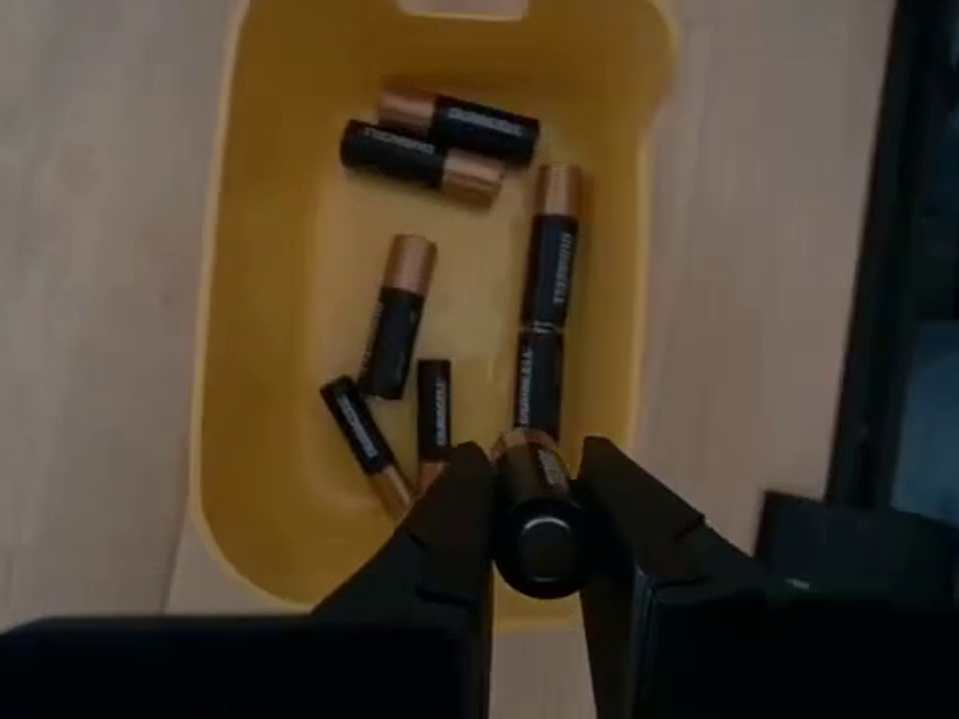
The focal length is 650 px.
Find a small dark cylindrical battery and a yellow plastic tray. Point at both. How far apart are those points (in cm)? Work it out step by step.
Small dark cylindrical battery: at (470, 126), depth ~ 19.0 cm
Yellow plastic tray: at (568, 66), depth ~ 17.8 cm
Gap across the image ~ 2.9 cm
Depth gap = 19.0 - 17.8 = 1.2 cm
Straight-line distance = sqrt(gap across the image**2 + depth gap**2) = sqrt(2.9**2 + 1.2**2) = 3.1 cm
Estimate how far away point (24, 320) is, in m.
0.199
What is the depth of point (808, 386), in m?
0.203
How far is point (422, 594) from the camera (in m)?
0.061
